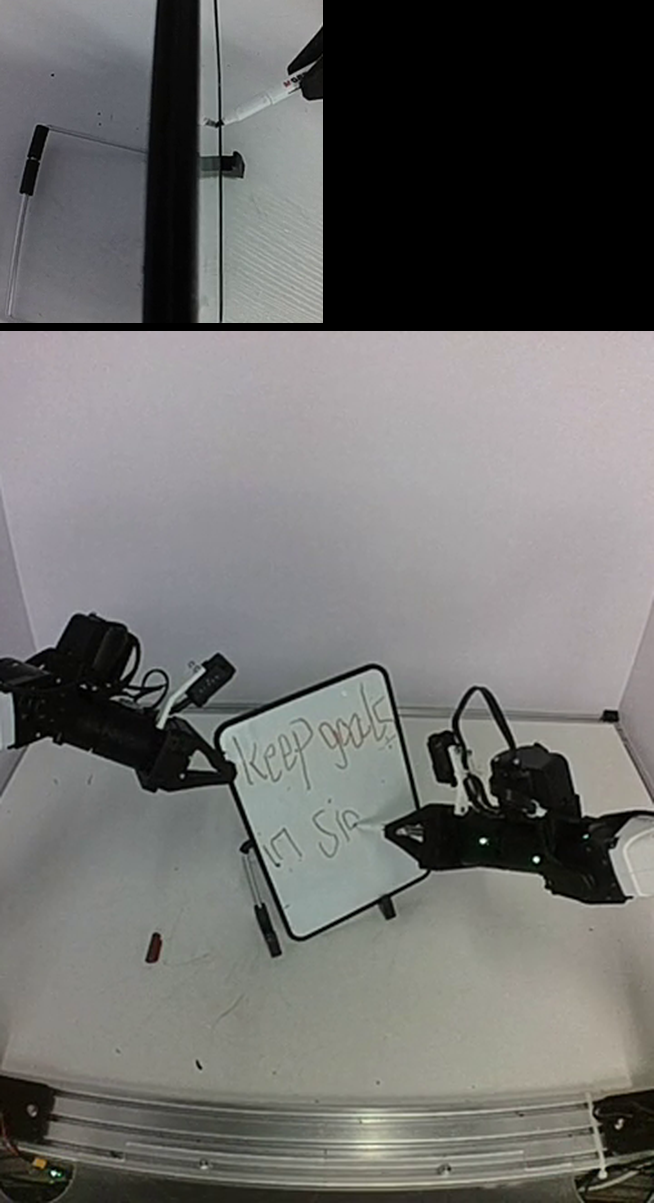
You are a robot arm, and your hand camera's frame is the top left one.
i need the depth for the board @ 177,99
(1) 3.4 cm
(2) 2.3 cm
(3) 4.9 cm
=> 3
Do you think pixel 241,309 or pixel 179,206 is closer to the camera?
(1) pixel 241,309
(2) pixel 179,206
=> 2
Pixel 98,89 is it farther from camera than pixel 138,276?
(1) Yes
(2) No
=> 1
